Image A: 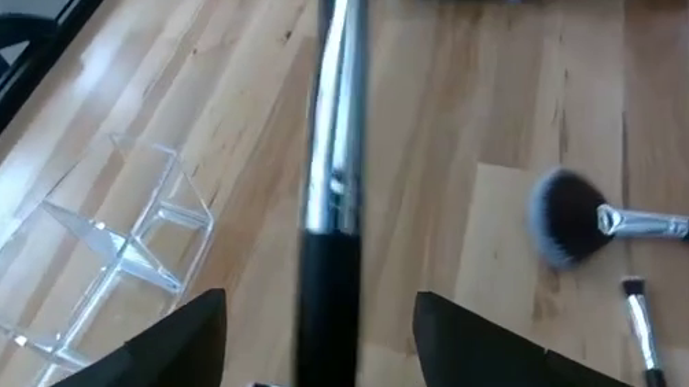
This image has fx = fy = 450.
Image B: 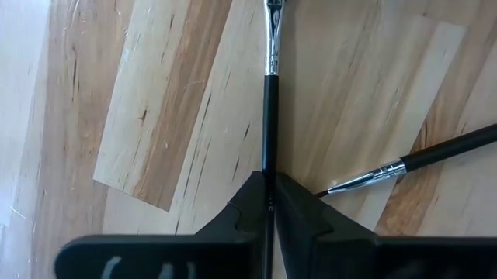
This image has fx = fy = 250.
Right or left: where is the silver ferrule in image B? Right
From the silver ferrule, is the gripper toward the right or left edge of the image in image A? Left
